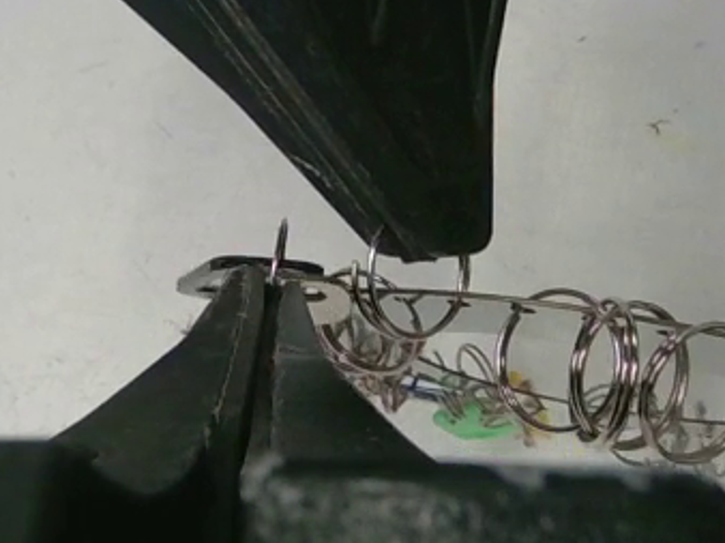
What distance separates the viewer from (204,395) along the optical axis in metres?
0.09

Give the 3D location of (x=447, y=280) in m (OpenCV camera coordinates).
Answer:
(0.039, 0.003, 0.403)

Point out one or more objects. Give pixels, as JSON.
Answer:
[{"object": "flat silver key", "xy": [224, 271]}, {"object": "keyring", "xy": [685, 365]}]

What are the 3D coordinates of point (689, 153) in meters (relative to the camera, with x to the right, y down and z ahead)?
(0.146, -0.053, 0.387)

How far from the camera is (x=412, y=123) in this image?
0.401 feet

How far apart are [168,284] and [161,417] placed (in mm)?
378

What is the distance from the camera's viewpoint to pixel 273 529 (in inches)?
1.30

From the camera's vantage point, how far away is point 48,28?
554mm

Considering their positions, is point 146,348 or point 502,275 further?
point 146,348

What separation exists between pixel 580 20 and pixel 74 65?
319 millimetres

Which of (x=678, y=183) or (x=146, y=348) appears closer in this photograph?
(x=678, y=183)

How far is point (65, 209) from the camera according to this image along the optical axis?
49.5cm

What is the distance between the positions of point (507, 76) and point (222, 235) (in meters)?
0.17

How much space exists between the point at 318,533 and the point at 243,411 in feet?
0.19

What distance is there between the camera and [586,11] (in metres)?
0.43

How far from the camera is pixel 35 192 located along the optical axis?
19.99 inches

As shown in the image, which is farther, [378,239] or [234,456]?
[378,239]

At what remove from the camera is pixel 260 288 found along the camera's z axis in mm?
135
